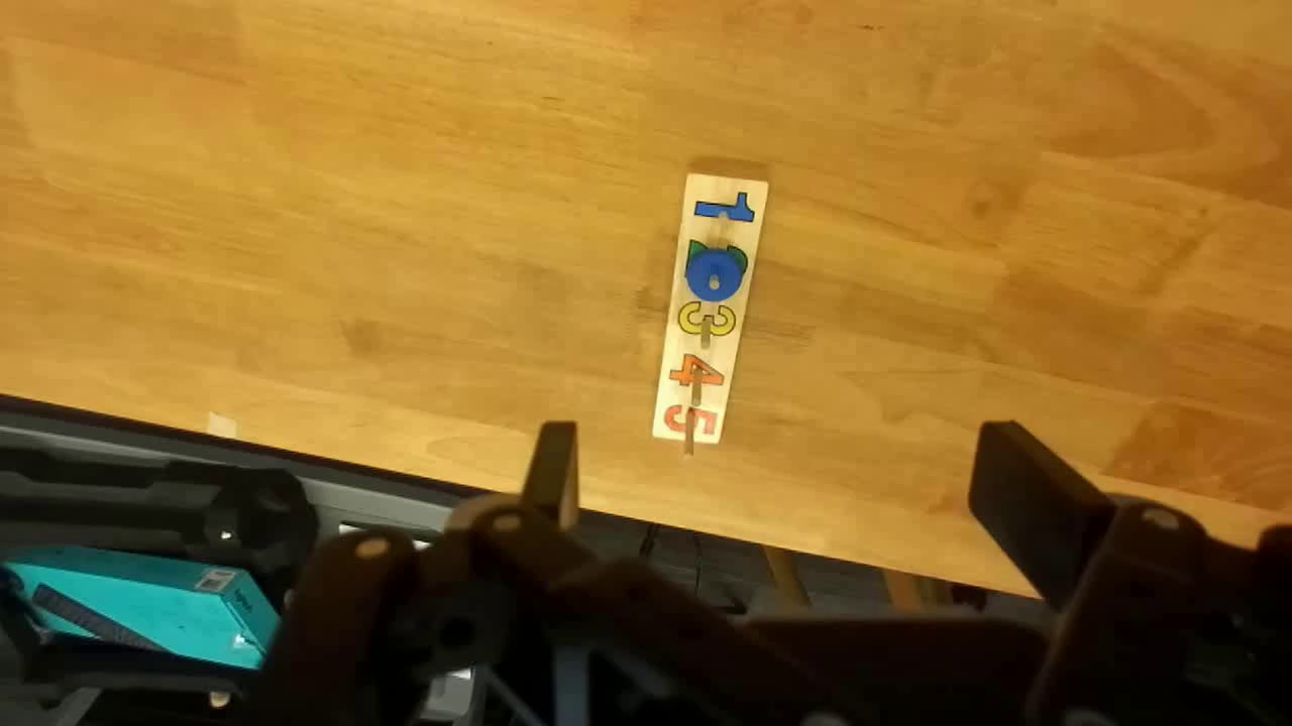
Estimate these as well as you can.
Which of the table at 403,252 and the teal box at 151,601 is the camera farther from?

teal box

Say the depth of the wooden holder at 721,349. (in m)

0.552

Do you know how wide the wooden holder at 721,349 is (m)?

0.054

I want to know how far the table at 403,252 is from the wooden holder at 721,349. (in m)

0.242

